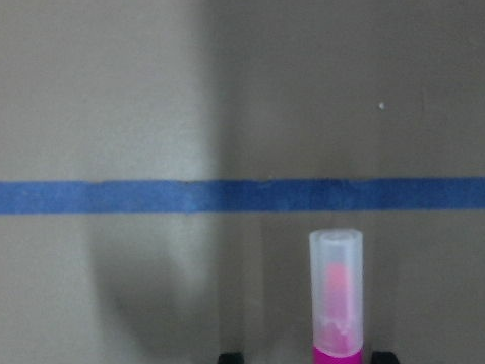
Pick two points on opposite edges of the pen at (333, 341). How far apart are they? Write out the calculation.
Actual size ≈ 1.5 cm
Endpoints: (313, 342), (362, 340)
Size in pixels = √((362 - 313)² + (342 - 340)²) = 49 px
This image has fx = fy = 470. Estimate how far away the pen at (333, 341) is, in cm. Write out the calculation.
Distance from the camera = focal length × actual size / size in pixels = 470 × 1.5 / 49 = 14.4 cm
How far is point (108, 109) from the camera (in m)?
0.137
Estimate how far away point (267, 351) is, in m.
0.154
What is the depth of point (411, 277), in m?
0.151
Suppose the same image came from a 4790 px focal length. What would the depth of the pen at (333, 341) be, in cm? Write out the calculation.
Distance from the camera = focal length × actual size / size in pixels = 4790 × 1.5 / 49 = 146.6 cm
